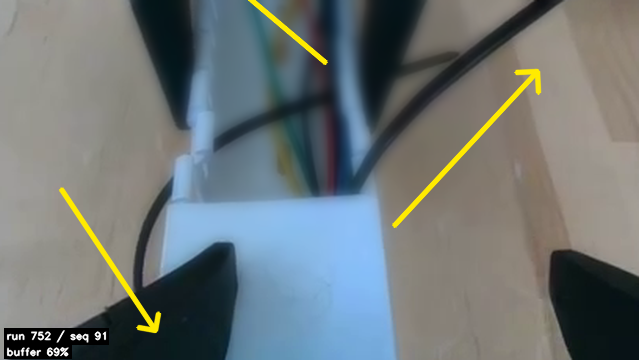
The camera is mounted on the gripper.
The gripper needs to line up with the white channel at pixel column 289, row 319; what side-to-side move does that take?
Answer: 0.9 inches to the left.
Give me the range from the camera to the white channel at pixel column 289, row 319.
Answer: About 3.7 inches.
